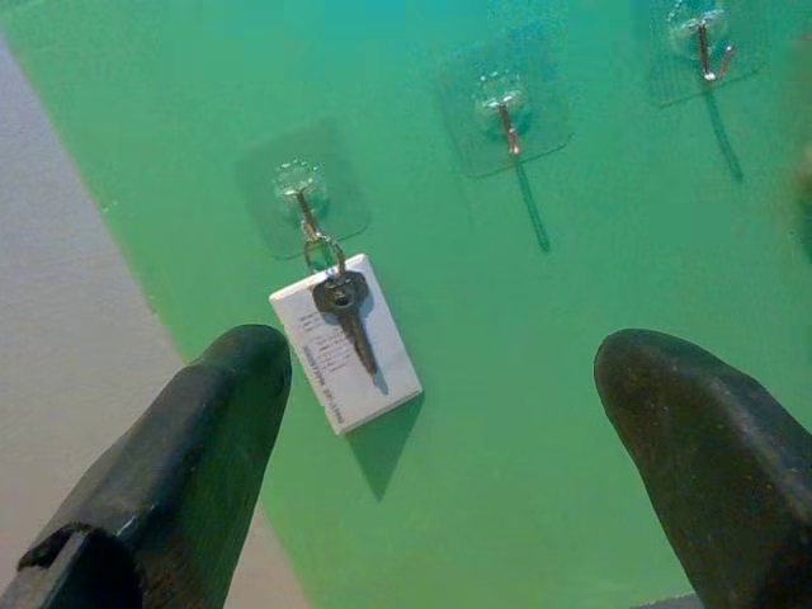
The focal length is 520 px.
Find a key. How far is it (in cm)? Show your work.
Location: (339, 297)
Endpoints: (335, 276), (366, 370)
Span in pixels = √((366 - 335)² + (370 - 276)²) = 99 px
Physical span ≈ 5.1 cm
Distance = focal length · physical span / span in pixels = 520 · 5.1 / 99 = 26.8 cm
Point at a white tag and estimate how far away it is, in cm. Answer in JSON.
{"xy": [353, 396], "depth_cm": 26.3}
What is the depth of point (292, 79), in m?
0.224
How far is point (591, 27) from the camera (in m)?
0.220
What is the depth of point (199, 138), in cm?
23.1
